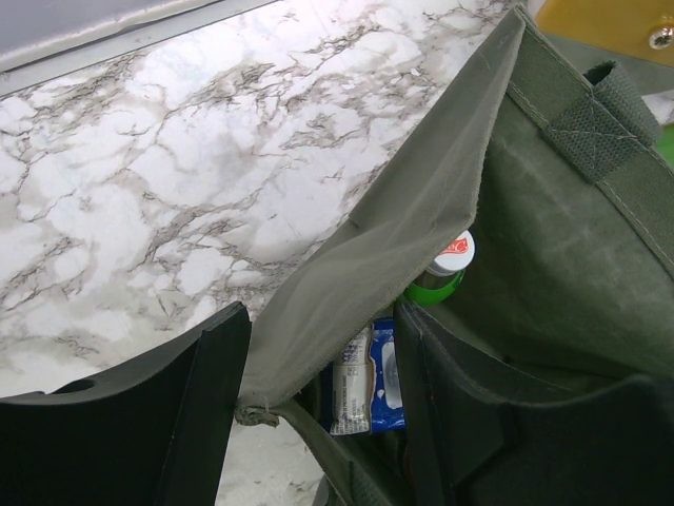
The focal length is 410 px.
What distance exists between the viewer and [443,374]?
0.084 meters

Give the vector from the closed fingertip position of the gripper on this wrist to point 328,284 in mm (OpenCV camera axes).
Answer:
(1, -7, 37)

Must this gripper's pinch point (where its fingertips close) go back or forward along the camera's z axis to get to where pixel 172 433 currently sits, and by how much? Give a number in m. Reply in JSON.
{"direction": "back", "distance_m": 0.070}

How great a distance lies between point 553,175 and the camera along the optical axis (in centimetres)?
22.1

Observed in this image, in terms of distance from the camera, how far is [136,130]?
436 mm

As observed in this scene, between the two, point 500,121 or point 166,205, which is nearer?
point 500,121

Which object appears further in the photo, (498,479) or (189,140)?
(189,140)

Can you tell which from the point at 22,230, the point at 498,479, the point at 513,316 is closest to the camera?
the point at 498,479

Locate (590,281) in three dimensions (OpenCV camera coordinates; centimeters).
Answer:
(14.4, 1.3, 23.6)

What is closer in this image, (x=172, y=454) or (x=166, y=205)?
(x=172, y=454)

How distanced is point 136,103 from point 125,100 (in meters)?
0.011

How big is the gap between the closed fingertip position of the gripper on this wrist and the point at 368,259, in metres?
0.037

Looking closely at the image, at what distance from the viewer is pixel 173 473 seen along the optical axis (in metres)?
0.080

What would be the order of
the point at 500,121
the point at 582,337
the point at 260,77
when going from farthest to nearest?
the point at 260,77
the point at 582,337
the point at 500,121

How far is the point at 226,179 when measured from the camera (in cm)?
44.3

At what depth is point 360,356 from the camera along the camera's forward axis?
0.681 feet

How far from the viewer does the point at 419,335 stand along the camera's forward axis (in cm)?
10.7

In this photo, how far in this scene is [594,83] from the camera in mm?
193

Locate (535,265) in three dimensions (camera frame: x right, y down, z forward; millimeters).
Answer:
(121, 4, 255)

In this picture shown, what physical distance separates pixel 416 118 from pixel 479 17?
0.571ft

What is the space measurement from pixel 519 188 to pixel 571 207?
29mm

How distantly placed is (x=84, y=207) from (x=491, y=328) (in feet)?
1.325

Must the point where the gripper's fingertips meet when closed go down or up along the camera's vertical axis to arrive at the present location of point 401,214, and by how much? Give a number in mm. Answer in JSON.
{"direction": "up", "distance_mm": 39}

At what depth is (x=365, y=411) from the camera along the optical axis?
203mm

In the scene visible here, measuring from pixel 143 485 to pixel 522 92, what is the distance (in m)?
0.215

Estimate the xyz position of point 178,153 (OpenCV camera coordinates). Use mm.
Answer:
(-173, -112, 439)

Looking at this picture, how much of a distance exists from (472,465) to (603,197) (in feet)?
0.656
